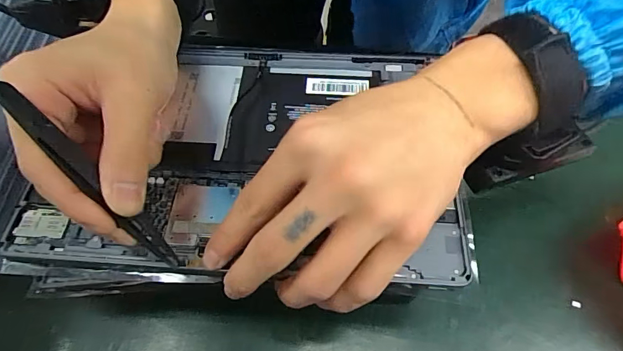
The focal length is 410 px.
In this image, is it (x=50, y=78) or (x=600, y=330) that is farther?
(x=600, y=330)

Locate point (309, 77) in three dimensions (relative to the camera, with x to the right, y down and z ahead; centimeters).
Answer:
(-0.2, -7.0, 29.4)

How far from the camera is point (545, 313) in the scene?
0.976 ft

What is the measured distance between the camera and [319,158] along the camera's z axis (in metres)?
0.176

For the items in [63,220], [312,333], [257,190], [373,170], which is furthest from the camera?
[312,333]

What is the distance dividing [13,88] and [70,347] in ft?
0.610

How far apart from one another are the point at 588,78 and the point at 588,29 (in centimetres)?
2.4

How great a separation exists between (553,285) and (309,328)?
7.22 inches

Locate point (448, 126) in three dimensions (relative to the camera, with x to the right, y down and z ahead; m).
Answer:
(0.066, -0.024, 0.201)

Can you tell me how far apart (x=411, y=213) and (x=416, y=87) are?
67 millimetres

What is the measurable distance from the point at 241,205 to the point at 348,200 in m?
0.058

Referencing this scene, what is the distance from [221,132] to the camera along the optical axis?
10.59 inches

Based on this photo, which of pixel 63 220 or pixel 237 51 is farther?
pixel 237 51

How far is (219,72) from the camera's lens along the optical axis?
0.297 m

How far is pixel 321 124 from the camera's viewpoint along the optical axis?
181 mm

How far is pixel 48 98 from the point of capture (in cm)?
18.7

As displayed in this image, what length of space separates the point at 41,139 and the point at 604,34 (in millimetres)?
263

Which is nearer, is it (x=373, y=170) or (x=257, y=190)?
(x=373, y=170)

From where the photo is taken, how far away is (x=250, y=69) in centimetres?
30.2

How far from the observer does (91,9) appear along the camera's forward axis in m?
0.252

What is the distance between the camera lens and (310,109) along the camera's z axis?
0.280 m

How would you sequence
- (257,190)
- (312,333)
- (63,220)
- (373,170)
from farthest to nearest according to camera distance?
(312,333) → (63,220) → (257,190) → (373,170)

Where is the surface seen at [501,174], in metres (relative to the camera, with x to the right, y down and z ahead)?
(0.112, -0.001, 0.247)
